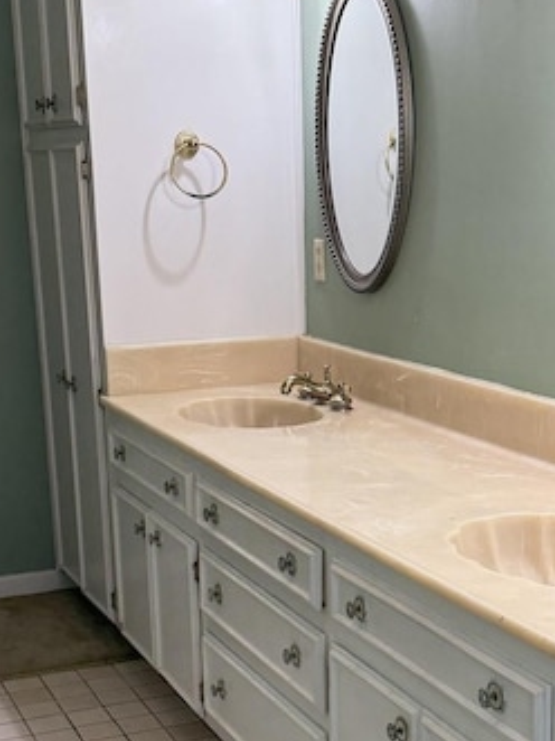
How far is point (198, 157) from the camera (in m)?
3.743
